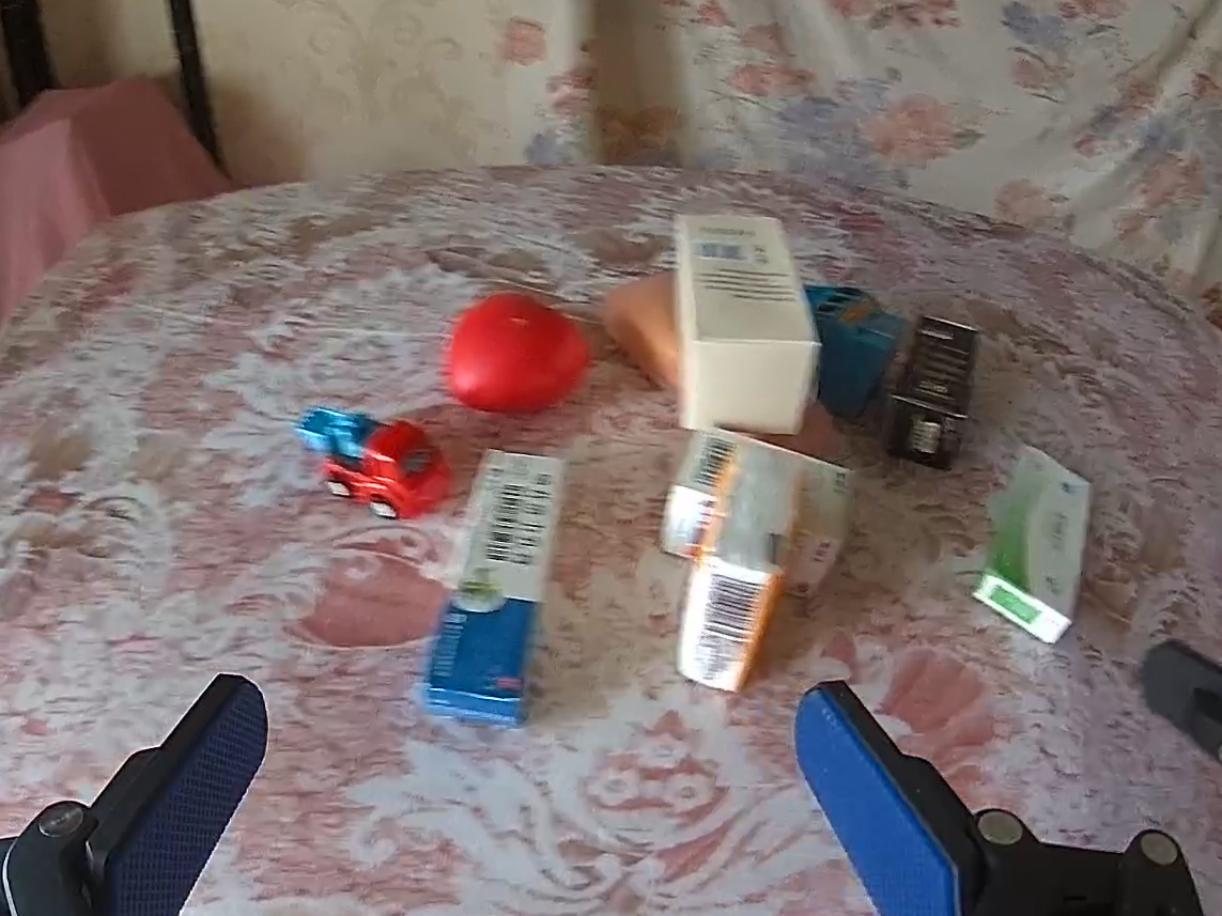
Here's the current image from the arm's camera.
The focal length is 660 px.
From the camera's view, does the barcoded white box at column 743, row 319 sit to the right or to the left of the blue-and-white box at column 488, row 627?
right
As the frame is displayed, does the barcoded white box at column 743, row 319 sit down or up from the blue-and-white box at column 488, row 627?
up
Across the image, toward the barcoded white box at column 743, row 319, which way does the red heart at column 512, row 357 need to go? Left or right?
right
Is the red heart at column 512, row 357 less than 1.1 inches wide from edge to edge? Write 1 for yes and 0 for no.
0
